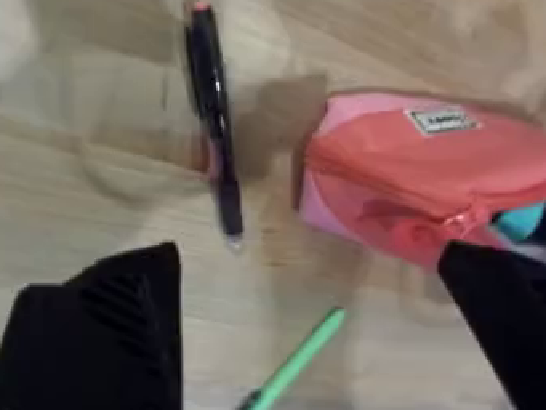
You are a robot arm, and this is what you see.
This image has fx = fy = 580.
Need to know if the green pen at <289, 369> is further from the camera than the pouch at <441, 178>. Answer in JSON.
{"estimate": true}

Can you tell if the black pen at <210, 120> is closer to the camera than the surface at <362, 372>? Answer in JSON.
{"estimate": true}

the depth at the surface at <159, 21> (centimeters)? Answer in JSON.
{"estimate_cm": 27.4}

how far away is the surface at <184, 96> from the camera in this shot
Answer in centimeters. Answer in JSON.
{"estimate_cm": 29.6}

